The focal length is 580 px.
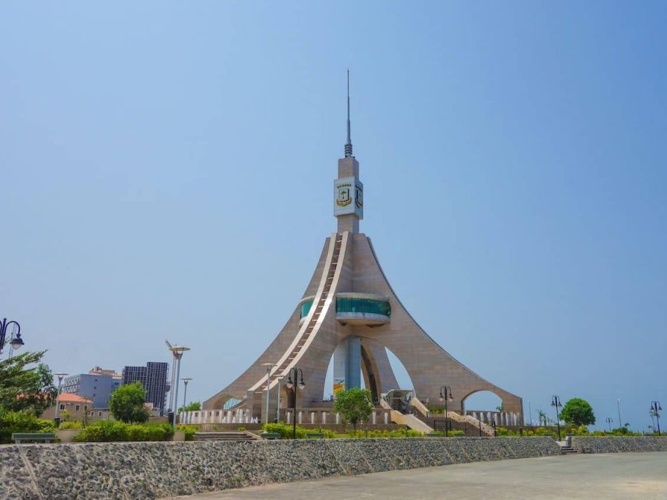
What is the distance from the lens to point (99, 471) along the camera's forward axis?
8300 mm

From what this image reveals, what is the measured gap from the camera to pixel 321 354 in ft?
132

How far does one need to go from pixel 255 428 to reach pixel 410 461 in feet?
42.7

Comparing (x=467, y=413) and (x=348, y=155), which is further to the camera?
(x=348, y=155)

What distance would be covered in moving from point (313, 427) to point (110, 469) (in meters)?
21.0

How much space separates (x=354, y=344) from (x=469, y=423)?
47.2 feet

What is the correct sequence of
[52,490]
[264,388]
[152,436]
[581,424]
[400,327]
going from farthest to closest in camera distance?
[581,424] → [400,327] → [264,388] → [152,436] → [52,490]

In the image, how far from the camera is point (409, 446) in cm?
1638

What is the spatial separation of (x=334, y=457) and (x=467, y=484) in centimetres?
338

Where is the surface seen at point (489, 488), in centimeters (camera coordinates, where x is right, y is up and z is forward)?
(290, -444, 1061)

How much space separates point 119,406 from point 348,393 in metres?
13.5

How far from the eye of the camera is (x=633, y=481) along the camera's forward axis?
1249cm

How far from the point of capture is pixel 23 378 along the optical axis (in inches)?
920

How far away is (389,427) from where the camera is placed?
29.2 m

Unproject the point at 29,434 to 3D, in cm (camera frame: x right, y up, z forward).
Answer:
(-576, -351, 1108)

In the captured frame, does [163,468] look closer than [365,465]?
Yes

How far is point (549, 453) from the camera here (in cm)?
2486

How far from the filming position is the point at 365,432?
24984 millimetres

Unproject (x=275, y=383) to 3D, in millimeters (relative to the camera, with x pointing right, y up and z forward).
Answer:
(-3500, -8126, 34944)

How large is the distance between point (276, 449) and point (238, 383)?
30.0 metres

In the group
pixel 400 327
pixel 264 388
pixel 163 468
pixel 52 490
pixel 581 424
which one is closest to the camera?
pixel 52 490

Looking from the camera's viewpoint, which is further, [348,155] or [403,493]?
[348,155]

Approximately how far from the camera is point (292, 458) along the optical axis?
12244 mm
